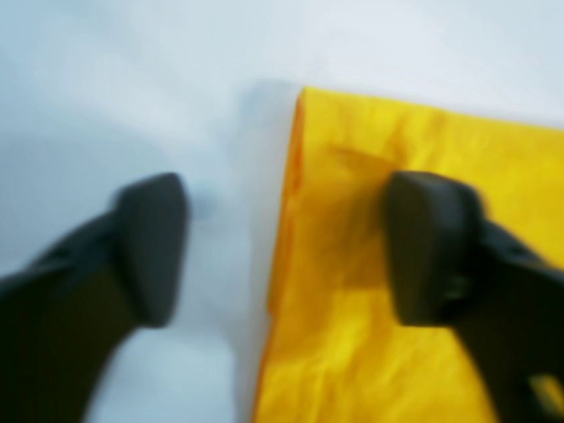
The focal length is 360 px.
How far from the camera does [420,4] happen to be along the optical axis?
0.131m

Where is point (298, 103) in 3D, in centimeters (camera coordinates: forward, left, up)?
(13.0, -0.6, 3.9)

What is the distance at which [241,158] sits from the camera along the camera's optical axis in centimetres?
13.3

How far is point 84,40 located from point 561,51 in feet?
0.575

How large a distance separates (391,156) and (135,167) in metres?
0.093

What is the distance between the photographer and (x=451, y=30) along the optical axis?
0.131 m

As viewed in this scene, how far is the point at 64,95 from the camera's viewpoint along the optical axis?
0.136 m

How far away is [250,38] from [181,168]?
0.176 feet

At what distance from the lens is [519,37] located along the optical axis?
130mm

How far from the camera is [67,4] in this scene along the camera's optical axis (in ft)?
0.445

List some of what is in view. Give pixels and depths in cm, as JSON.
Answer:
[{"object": "cloth", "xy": [561, 201], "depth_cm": 12.9}]

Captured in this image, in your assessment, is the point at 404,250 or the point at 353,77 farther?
the point at 353,77

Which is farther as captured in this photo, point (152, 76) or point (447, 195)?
point (152, 76)

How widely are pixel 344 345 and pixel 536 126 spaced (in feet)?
0.350

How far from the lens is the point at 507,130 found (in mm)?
129

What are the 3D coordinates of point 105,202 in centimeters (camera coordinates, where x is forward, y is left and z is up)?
(13.6, 6.5, 0.3)

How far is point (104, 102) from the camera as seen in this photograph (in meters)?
0.135
